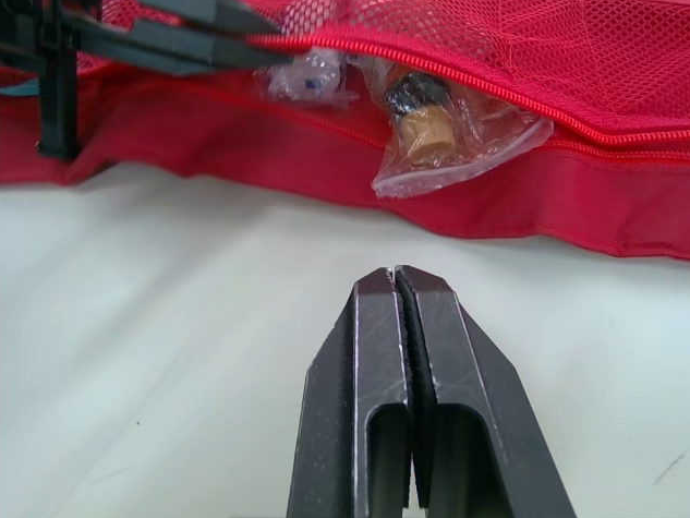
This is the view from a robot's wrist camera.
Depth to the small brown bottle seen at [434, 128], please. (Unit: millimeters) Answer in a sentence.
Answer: Relative to the camera, the small brown bottle seen at [434, 128] sits at a depth of 147 mm.
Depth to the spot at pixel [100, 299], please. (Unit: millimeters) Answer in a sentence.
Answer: Relative to the camera, the spot at pixel [100, 299] sits at a depth of 137 mm.
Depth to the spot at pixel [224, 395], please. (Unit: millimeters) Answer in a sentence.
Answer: Relative to the camera, the spot at pixel [224, 395] sits at a depth of 118 mm.
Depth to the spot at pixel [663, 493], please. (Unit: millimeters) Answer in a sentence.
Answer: Relative to the camera, the spot at pixel [663, 493] sits at a depth of 100 mm.
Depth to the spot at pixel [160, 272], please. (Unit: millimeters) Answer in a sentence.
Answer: Relative to the camera, the spot at pixel [160, 272] sits at a depth of 144 mm.
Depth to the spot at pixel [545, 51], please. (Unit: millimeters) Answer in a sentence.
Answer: Relative to the camera, the spot at pixel [545, 51] sits at a depth of 162 mm.
